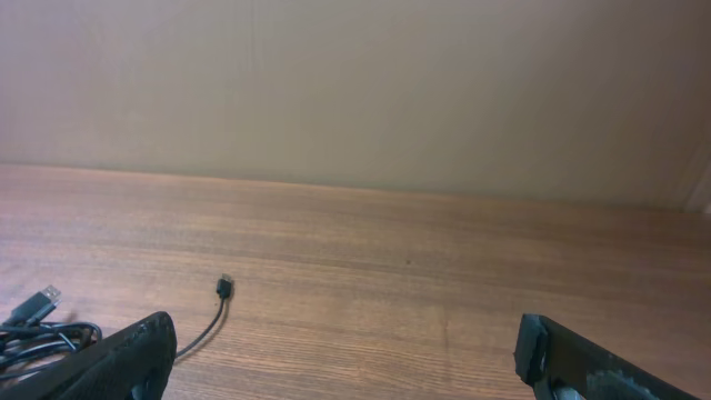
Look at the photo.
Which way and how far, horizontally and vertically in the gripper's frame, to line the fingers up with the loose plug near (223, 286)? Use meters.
left: 0.136 and down: 0.168
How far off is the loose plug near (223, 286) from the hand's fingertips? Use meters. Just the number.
0.316
